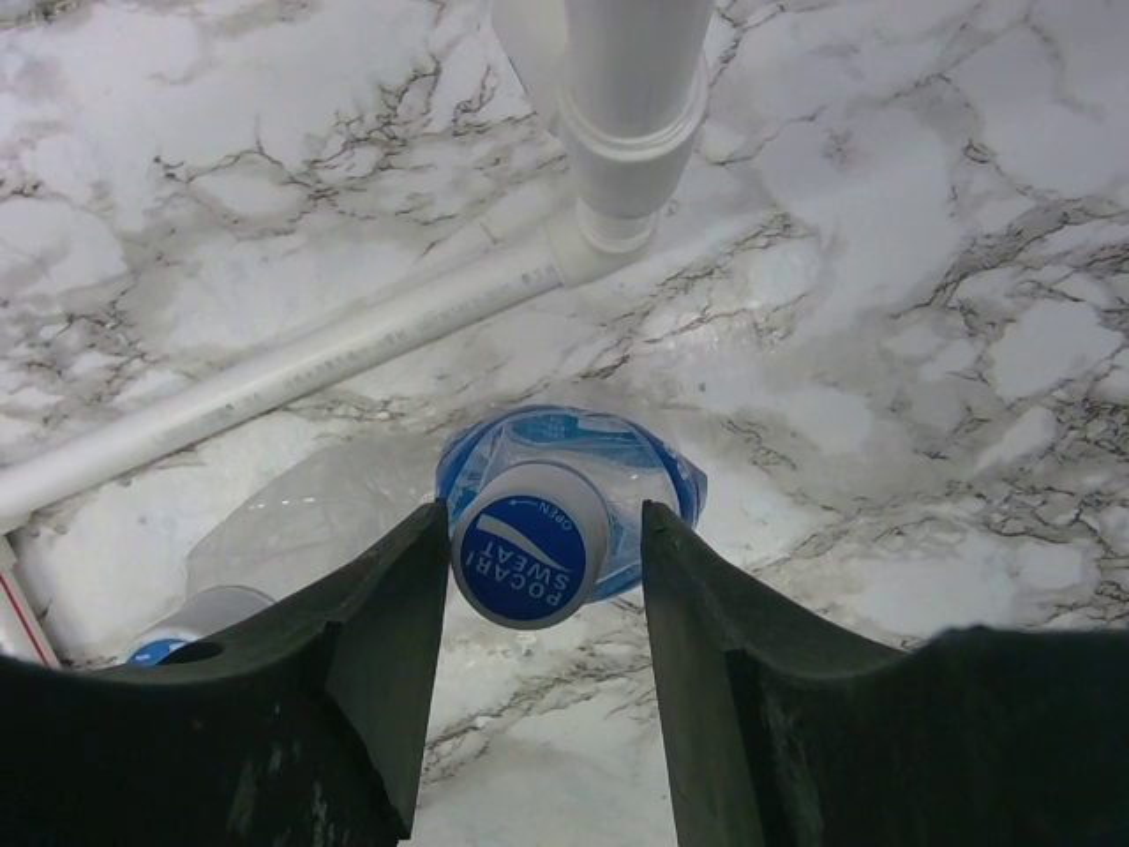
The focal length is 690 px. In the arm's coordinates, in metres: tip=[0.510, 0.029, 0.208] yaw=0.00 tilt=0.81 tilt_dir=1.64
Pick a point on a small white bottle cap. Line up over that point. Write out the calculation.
Small white bottle cap: pixel (531, 539)
Spot straight below the gripper: (542, 519)
Gap right in the picture ~ 0.001 m
Gap up in the picture ~ 0.000 m
Picture right, in the arm's axes = (cos(yaw), sin(yaw)) = (cos(0.00), sin(0.00)) = (1.000, 0.000)
Picture up, in the arm's axes = (-sin(yaw), cos(yaw)) = (0.000, 1.000)
Move = gap right * picture right + gap up * picture up = 0.001 * (1.000, 0.000) + 0.000 * (0.000, 1.000) = (0.001, 0.000) m
Goal = tip + move = (0.510, 0.029) + (0.001, 0.000) = (0.511, 0.029) m
Distance to move = sqrt(0.001**2 + 0.000**2) = 0.001 m
Lined up already (within 0.02 m)? 0.001 < 0.02, so yes
